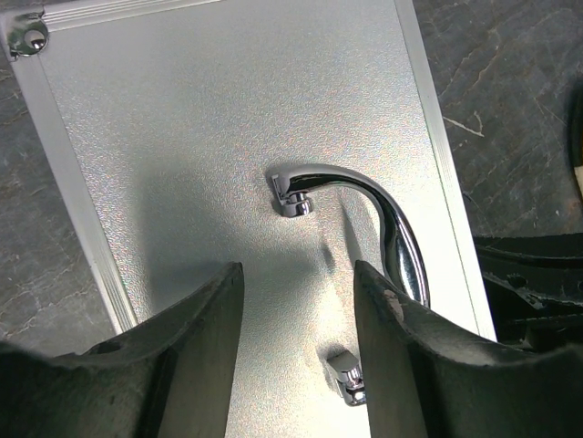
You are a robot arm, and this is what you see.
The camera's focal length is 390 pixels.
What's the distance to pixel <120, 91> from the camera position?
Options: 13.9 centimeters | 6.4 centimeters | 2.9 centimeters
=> 13.9 centimeters
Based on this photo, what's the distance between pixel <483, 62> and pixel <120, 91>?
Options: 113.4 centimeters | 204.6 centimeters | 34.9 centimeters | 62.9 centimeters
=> 34.9 centimeters
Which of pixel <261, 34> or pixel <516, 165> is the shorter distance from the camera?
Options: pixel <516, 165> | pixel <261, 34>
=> pixel <261, 34>
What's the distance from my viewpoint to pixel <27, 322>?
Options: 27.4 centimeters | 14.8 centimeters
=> 27.4 centimeters
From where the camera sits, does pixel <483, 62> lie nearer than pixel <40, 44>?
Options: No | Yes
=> No
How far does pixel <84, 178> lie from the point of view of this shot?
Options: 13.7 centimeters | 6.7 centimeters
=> 13.7 centimeters
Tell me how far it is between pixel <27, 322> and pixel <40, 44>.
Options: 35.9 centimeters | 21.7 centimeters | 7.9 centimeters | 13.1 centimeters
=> 21.7 centimeters
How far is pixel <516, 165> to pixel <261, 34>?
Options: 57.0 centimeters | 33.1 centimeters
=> 33.1 centimeters
